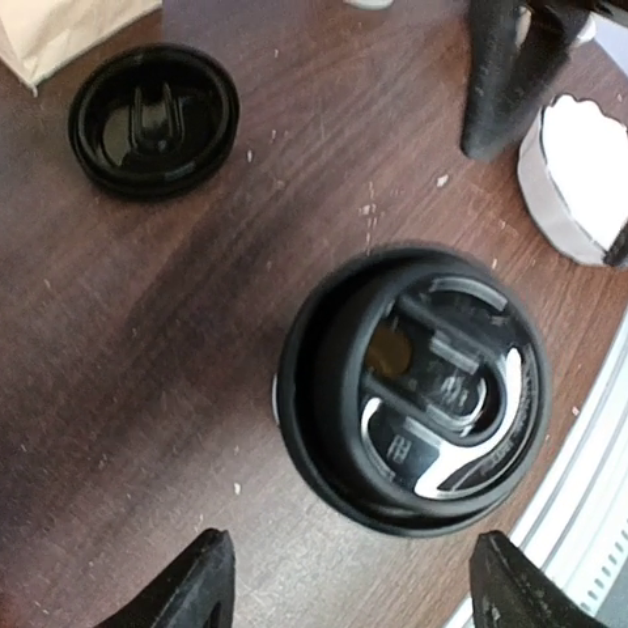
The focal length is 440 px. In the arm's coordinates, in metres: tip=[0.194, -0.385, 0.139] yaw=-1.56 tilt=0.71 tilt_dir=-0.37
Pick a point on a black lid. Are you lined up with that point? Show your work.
Black lid: at (156, 114)
Where the gripper would land if lowered vertically: (276, 485)
Offset right in the picture ~ -0.080 m
Offset up in the picture ~ 0.188 m
Picture right, in the arm's axes = (cos(yaw), sin(yaw)) = (cos(-1.56), sin(-1.56)) = (0.011, -1.000)
Picture up, in the arm's axes = (-sin(yaw), cos(yaw)) = (1.000, 0.011)
Move = offset right * picture right + offset up * picture up = -0.080 * (0.011, -1.000) + 0.188 * (1.000, 0.011) = (0.187, 0.082) m
Target = tip + move = (0.194, -0.385) + (0.187, 0.082) = (0.381, -0.303) m
Length of the move = sqrt(0.187**2 + 0.082**2) = 0.204 m
Lined up (within 0.02 m)? 0.204 >= 0.02, so no
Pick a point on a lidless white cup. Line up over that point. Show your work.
Lidless white cup: at (582, 175)
Where the gripper would land if lowered vertically: (276, 485)
Offset right in the picture ~ 0.196 m
Offset up in the picture ~ 0.196 m
Picture right, in the arm's axes = (cos(yaw), sin(yaw)) = (cos(-1.56), sin(-1.56)) = (0.011, -1.000)
Picture up, in the arm's axes = (-sin(yaw), cos(yaw)) = (1.000, 0.011)
Move = offset right * picture right + offset up * picture up = 0.196 * (0.011, -1.000) + 0.196 * (1.000, 0.011) = (0.198, -0.194) m
Target = tip + move = (0.194, -0.385) + (0.198, -0.194) = (0.392, -0.579) m
Length of the move = sqrt(0.198**2 + (-0.194)**2) = 0.277 m
Already lined up (within 0.02 m)? 0.277 >= 0.02, so no
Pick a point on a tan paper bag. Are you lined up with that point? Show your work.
Tan paper bag: at (37, 35)
Where the gripper would land if lowered vertically: (276, 485)
Offset right in the picture ~ -0.164 m
Offset up in the picture ~ 0.229 m
Picture right, in the arm's axes = (cos(yaw), sin(yaw)) = (cos(-1.56), sin(-1.56)) = (0.011, -1.000)
Picture up, in the arm's axes = (-sin(yaw), cos(yaw)) = (1.000, 0.011)
Move = offset right * picture right + offset up * picture up = -0.164 * (0.011, -1.000) + 0.229 * (1.000, 0.011) = (0.227, 0.167) m
Target = tip + move = (0.194, -0.385) + (0.227, 0.167) = (0.421, -0.218) m
Length of the move = sqrt(0.227**2 + 0.167**2) = 0.282 m
Lined up (within 0.02 m)? 0.282 >= 0.02, so no
